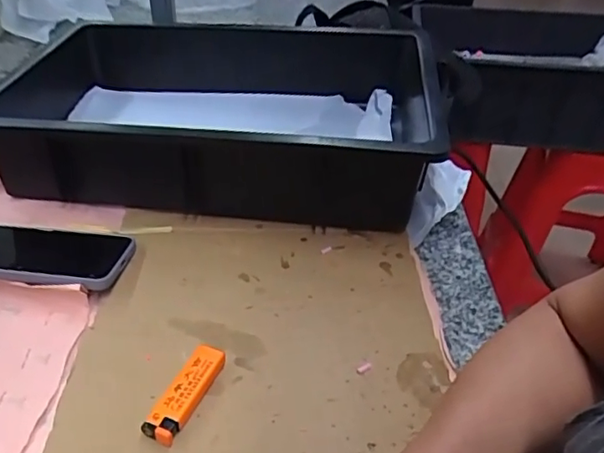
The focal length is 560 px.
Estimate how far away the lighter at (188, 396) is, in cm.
39.1
